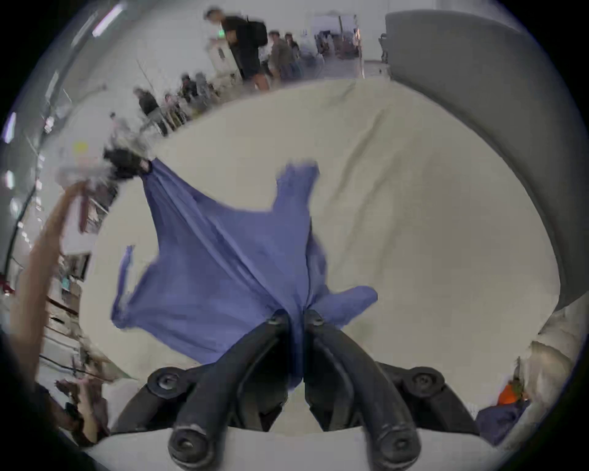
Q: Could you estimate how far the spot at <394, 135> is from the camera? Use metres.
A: 0.361 metres.
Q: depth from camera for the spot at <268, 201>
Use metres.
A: 0.340 metres.
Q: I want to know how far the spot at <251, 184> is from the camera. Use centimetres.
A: 38.4 centimetres.
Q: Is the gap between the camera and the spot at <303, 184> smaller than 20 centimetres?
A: No.
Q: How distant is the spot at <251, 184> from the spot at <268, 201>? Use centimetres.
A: 8.2 centimetres.
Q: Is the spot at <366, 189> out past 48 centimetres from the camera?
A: No.
